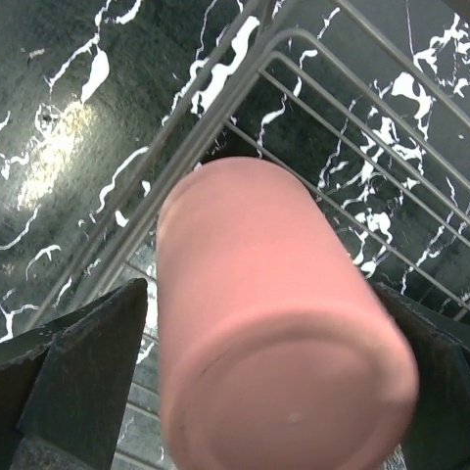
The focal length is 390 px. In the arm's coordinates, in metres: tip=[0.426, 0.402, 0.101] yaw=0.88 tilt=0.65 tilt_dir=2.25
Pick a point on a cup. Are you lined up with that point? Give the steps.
Cup: at (274, 323)
Going straight down, the gripper lands at: (253, 289)
Gap right in the image ≈ -0.004 m
Gap up in the image ≈ 0.019 m (measured in the arm's xy plane; from this camera angle, the point appears below the landing spot)
Image right, in the arm's axes = (cos(yaw), sin(yaw)) = (cos(0.88), sin(0.88)) = (0.637, 0.771)
Image up, in the arm's axes = (-sin(yaw), cos(yaw)) = (-0.771, 0.637)
Move = gap right × image right + gap up × image up = -0.004 × (0.637, 0.771) + 0.019 × (-0.771, 0.637) = (-0.017, 0.009) m
New position = tip + move = (0.426, 0.402) + (-0.017, 0.009) = (0.409, 0.411) m
Length of the move = √((-0.017)² + 0.009²) = 0.019 m
Lined up (within 0.02 m)? 0.019 < 0.02, so yes
